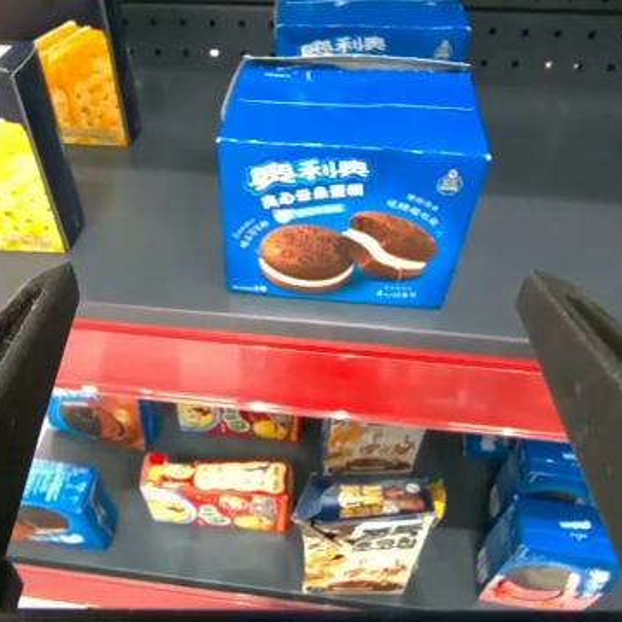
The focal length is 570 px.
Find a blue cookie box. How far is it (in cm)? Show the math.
Location: (355, 132)
Opposite edges: (219, 167), (481, 189)
Span in the image = sqrt((481 - 219)**2 + (189 - 167)**2) = 263 px
Physical span ~ 10.2 cm
Distance = focal length * physical span / span in the image = 570 * 10.2 / 263 = 22.1 cm
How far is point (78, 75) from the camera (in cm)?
33.2
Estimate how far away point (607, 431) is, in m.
0.09
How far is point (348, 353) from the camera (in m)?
0.26
